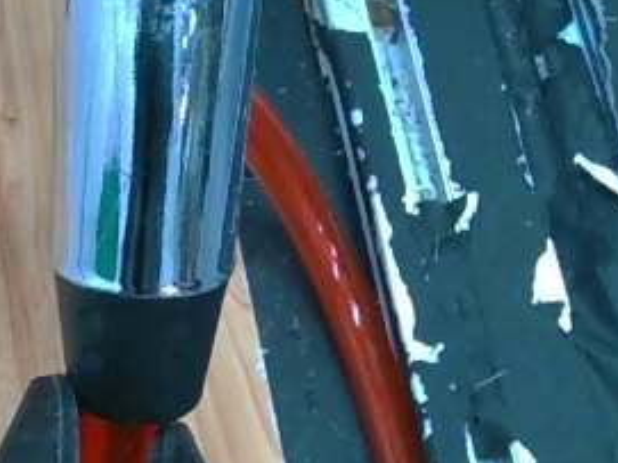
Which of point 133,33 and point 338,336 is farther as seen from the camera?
point 338,336

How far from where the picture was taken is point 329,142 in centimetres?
26.8

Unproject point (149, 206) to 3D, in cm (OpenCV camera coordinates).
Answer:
(-1.9, -0.3, 11.5)

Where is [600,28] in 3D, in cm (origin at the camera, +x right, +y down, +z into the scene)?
(7.0, -5.0, 26.5)

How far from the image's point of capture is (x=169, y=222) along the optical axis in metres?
0.117

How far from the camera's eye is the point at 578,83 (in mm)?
262

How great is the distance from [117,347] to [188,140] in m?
0.028

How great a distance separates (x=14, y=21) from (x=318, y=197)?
3.84 inches

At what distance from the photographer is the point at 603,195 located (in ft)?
0.832

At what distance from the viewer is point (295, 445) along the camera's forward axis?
9.37 inches

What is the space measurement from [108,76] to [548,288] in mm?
161

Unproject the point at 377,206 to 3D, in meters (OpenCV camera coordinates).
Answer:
(0.016, -0.006, 0.254)

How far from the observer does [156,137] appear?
11.3 centimetres

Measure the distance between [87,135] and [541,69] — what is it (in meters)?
0.175

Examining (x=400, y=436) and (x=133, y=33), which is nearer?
(x=133, y=33)

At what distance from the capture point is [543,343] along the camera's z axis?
243 millimetres

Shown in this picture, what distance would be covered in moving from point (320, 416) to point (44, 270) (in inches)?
3.09

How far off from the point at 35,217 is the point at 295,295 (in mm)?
70

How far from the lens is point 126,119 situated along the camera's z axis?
0.112m

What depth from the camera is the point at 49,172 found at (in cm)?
25.3
